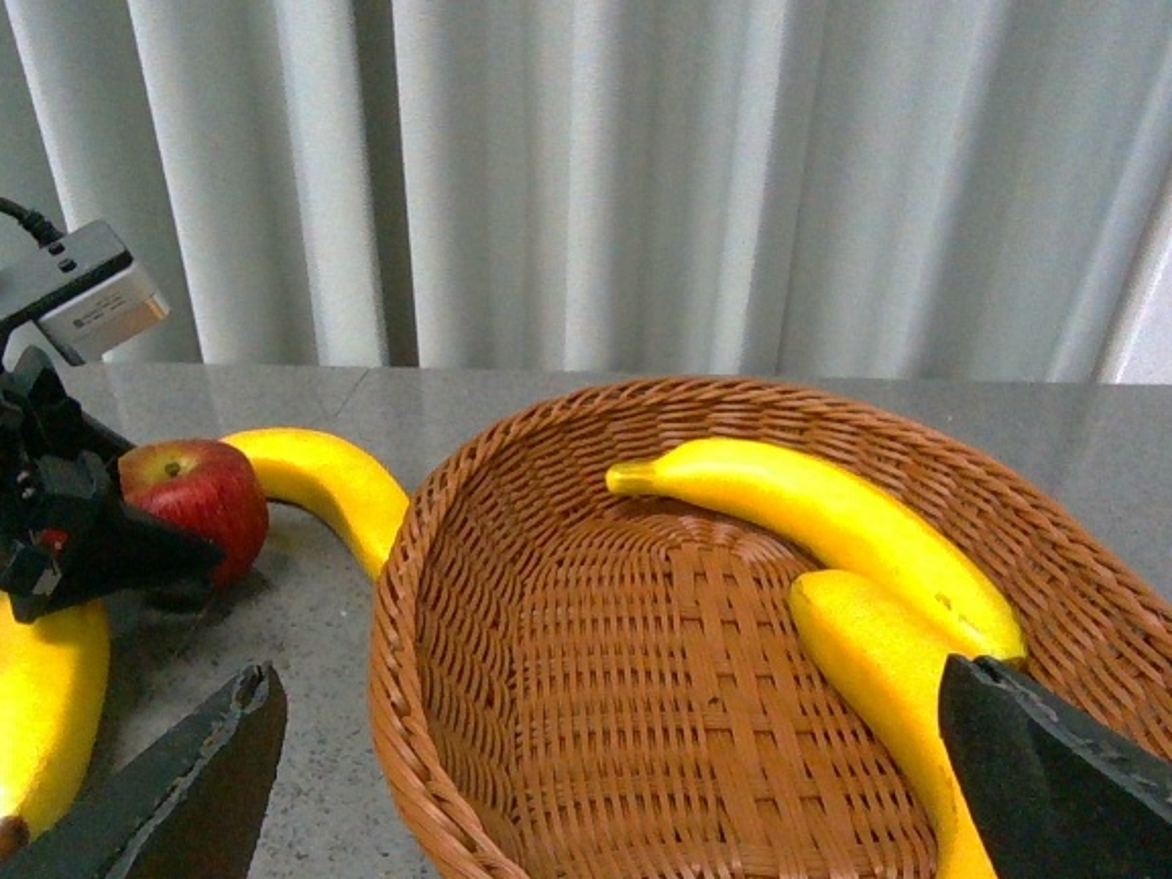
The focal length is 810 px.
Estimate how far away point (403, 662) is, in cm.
23.9
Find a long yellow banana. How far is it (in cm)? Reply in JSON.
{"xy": [35, 713], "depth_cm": 26.1}
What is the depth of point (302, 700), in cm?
31.5
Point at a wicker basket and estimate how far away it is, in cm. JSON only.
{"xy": [623, 762], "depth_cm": 27.4}
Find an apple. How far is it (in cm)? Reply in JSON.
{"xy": [192, 483], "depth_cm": 34.6}
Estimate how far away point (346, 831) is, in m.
0.264
